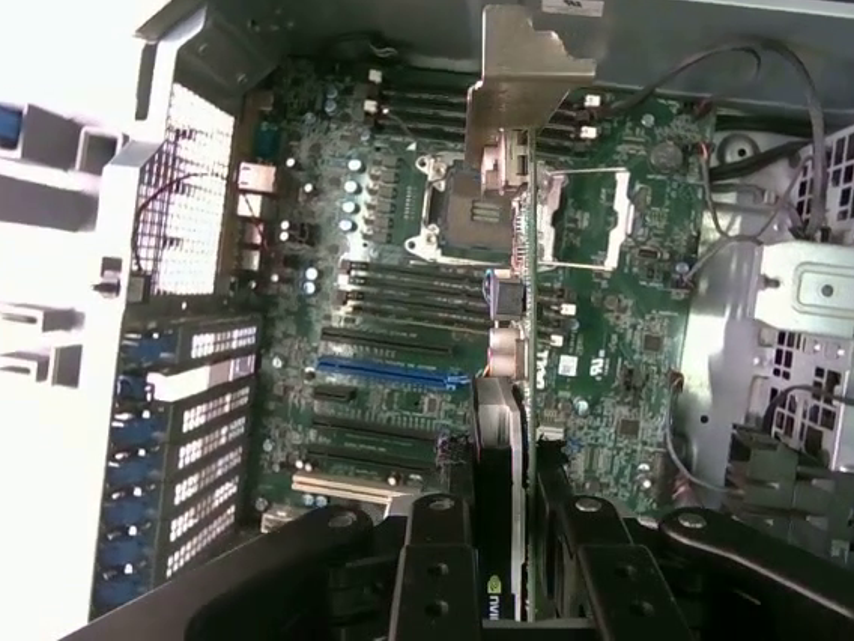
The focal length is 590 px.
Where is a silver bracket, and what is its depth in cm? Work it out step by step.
Position in the image: (818, 288)
Edge pixels: (834, 336), (844, 247)
Size in the image = √((844 - 834)² + (336 - 247)²) = 90 px
Physical size ≈ 4.8 cm
Distance from the camera = focal length × physical size / size in the image = 590 × 4.8 / 90 = 31.5 cm
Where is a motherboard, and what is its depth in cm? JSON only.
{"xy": [387, 243], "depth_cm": 40.2}
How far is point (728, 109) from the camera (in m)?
0.40
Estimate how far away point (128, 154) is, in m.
0.27
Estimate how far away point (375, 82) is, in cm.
38.7
